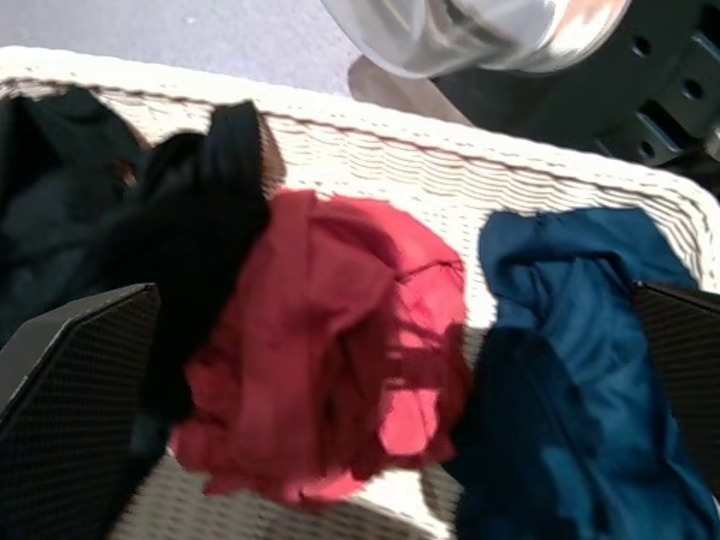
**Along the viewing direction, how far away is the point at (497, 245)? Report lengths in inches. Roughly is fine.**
12 inches.

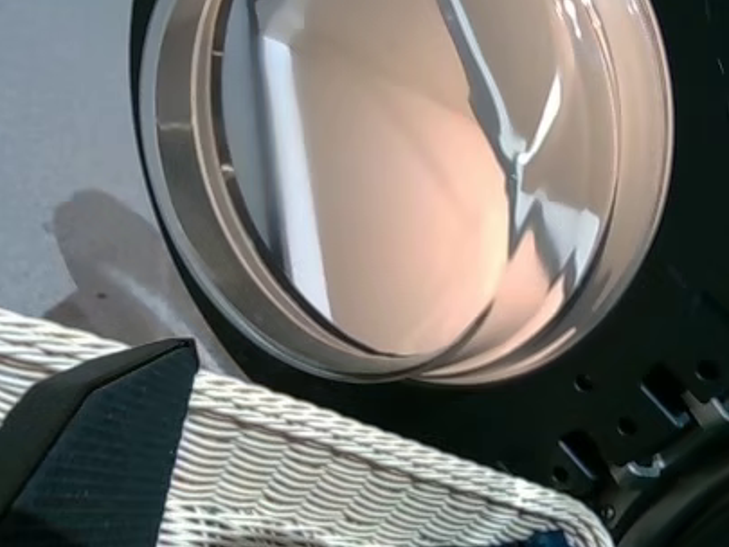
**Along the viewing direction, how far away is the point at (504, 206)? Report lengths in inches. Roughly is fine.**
13 inches.

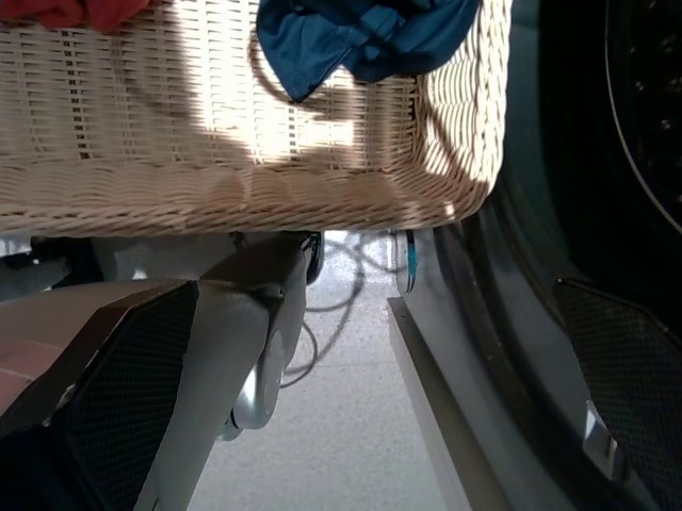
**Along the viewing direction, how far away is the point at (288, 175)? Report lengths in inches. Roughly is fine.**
9 inches.

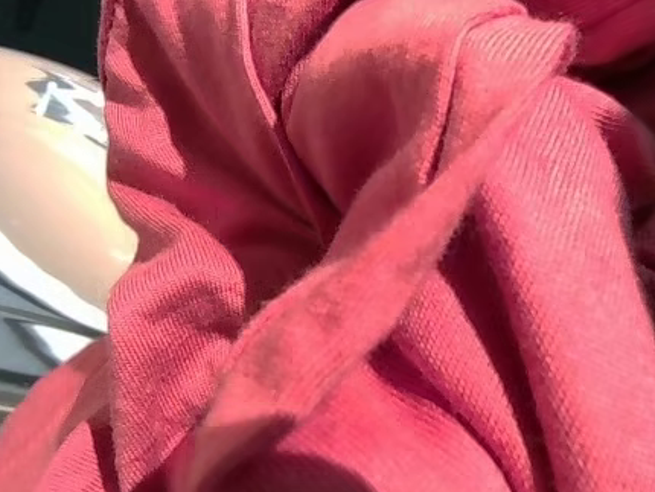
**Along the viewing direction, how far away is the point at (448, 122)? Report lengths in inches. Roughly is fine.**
3 inches.

